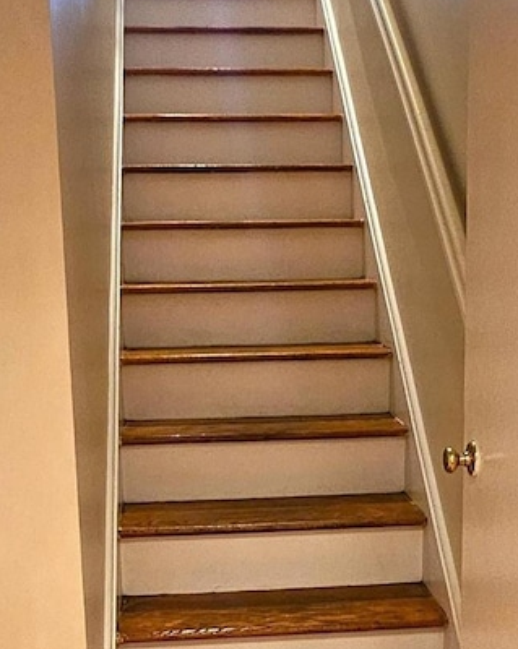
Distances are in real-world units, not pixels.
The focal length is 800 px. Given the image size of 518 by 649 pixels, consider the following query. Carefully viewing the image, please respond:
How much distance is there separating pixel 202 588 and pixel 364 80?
67.8 inches

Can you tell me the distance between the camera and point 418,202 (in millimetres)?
2103

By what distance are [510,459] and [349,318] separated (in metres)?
1.32

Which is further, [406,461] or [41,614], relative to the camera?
[406,461]

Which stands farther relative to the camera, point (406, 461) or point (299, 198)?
point (299, 198)

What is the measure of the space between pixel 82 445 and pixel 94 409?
0.75 feet

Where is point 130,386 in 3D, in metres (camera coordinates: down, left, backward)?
(0.18, 0.36, -2.27)

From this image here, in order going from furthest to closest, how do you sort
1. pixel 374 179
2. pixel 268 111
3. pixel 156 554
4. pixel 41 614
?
1. pixel 268 111
2. pixel 374 179
3. pixel 156 554
4. pixel 41 614

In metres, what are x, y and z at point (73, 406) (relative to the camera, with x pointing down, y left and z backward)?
(0.14, 0.33, -1.43)

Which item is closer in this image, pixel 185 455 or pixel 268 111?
pixel 185 455

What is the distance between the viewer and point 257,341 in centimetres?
247

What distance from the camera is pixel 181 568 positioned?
78.6 inches

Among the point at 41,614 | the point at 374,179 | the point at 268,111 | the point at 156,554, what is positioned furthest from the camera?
the point at 268,111

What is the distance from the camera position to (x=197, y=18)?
10.9 ft

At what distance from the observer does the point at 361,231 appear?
2594mm

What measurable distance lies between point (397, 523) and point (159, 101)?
1.81m

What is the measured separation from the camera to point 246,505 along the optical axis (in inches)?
83.4

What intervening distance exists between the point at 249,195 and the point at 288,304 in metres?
0.47

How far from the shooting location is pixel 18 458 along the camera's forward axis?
1.41 meters

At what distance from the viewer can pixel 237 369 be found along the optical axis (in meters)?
2.31

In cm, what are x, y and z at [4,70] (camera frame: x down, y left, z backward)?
(-41, 41, -129)

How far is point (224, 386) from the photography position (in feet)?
7.60

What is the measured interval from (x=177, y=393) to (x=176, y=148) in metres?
0.99
